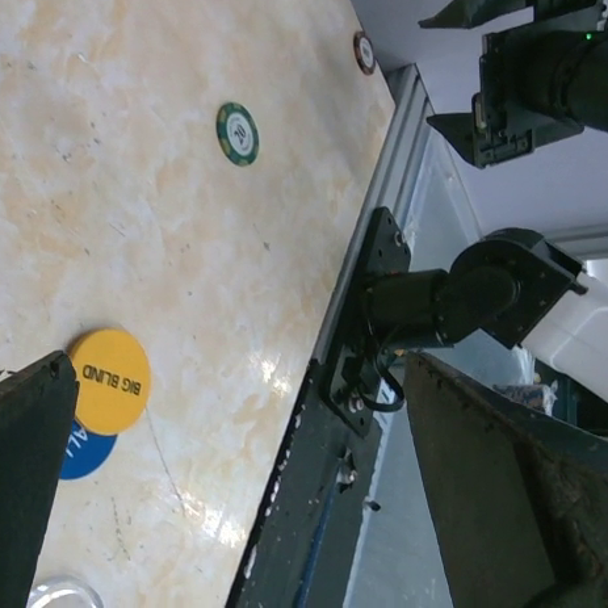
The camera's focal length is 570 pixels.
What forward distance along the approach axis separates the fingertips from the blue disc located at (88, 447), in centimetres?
It's 2.7 cm.

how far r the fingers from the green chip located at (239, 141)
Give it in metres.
I'd put it at 0.239 m.

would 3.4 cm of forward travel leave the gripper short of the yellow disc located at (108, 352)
yes

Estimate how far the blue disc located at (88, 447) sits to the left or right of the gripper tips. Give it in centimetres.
Best guess: 6.6 cm to the left.

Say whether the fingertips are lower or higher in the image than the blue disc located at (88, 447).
The fingertips are higher in the image.

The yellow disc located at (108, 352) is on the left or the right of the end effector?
Left, that's it.

